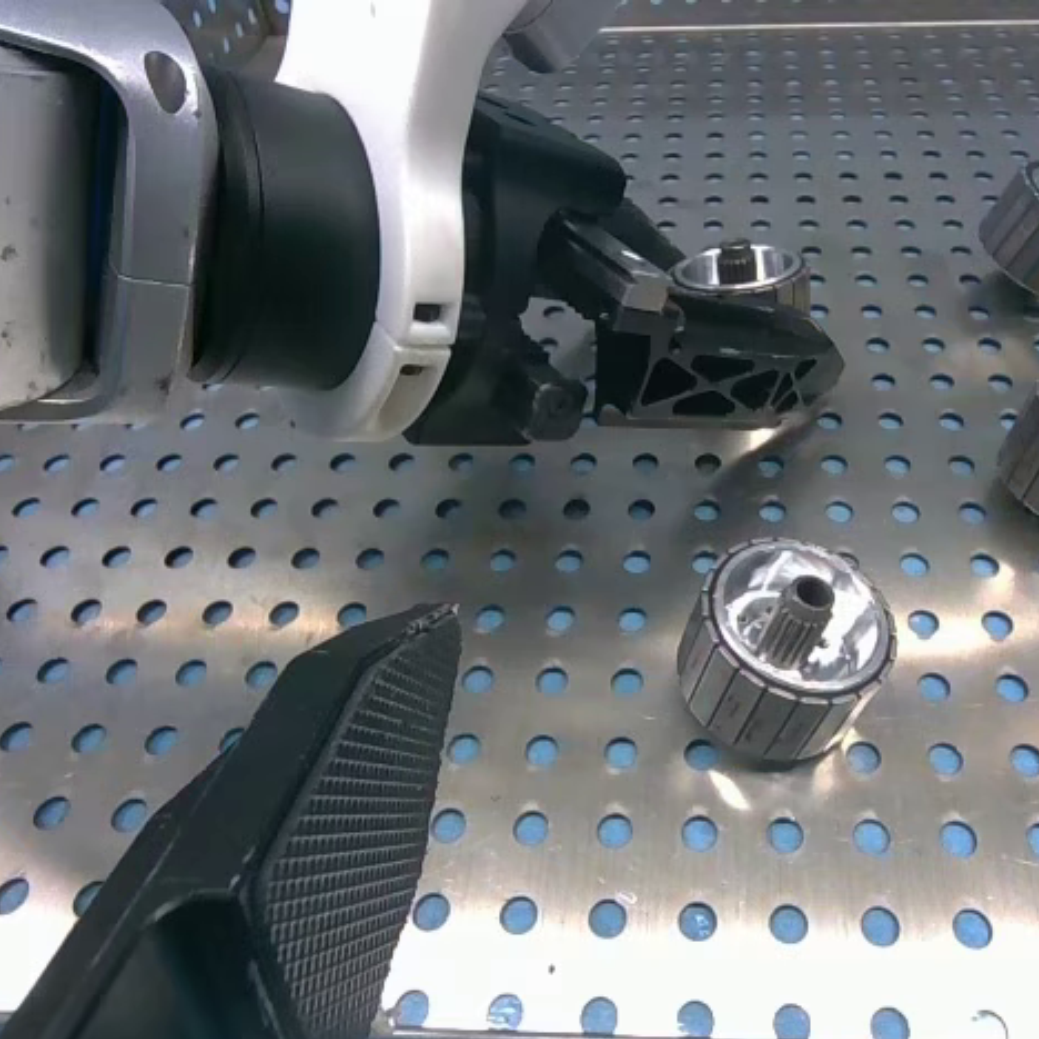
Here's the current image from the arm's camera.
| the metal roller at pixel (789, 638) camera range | 167 millimetres. |
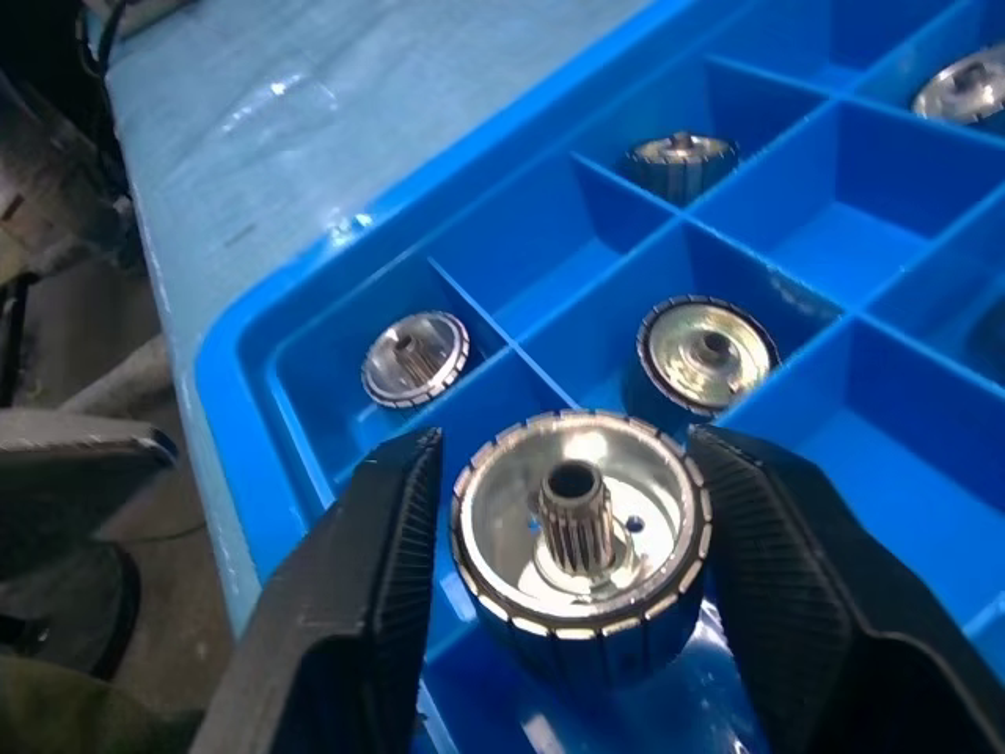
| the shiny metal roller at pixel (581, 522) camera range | 85 millimetres. |
